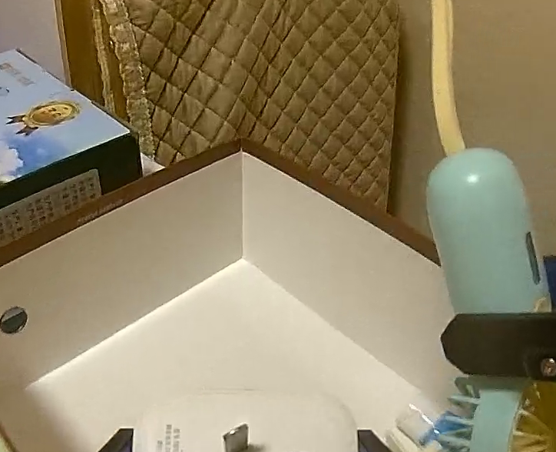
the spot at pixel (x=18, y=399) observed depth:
346 millimeters
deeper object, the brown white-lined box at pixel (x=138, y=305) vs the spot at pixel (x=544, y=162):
the spot at pixel (x=544, y=162)
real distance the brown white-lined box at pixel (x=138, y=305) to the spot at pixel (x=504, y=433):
310 millimeters
